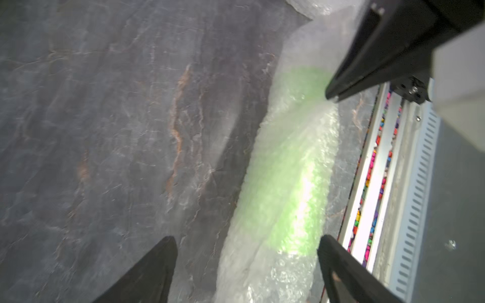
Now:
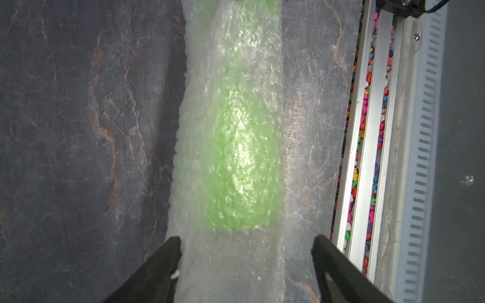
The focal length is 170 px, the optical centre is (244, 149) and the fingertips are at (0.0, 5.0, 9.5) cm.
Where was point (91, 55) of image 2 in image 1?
[180, 77]
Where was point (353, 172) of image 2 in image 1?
[356, 213]
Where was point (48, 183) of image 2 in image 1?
[126, 161]
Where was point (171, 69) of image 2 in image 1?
[233, 99]
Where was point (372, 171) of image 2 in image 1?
[372, 216]
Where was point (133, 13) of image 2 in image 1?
[215, 55]
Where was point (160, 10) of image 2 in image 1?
[234, 57]
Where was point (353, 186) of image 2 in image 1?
[354, 225]
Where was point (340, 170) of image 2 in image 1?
[346, 209]
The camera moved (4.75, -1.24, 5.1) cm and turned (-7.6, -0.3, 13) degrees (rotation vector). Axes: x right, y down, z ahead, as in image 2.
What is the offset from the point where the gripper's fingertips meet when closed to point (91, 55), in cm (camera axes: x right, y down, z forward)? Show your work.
Same point in image 1: (180, 77)
Lens distortion: small
With the camera's turn undone = (180, 77) rotated by (7.6, 0.3, -13) degrees = (159, 67)
Disparity in x = 159 - 91 = 68 px
Pixels from centre = 159 - 244 = -85 px
Depth = (focal length * move right - pixels from centre * move ahead) / disparity = (170 * 4.75 - (-85) * 5.1) / 68 = (807.5 - (-433.5)) / 68 = 1241 / 68 = 18.2 cm
Right of the camera ~ -16.4 cm
Down from the camera ~ -9.4 cm
From the fingertips = (right, down, depth) - fingertips = (-16.4, -9.4, 18.2) - (0.0, 5.0, 9.5) = (-16.4, -14.4, 8.7) cm
Between the fingers? no
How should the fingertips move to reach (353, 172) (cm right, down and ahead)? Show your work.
Same point in image 1: (356, 213)
Lens distortion: small, but non-square pixels can throw off triangulation
Depth by eye ~ 21.9 cm
Right of the camera ~ 14.0 cm
Down from the camera ~ 2.8 cm
From the fingertips = (right, down, depth) - fingertips = (14.0, 2.8, 21.9) - (0.0, 5.0, 9.5) = (14.0, -2.2, 12.4) cm
Between the fingers? no
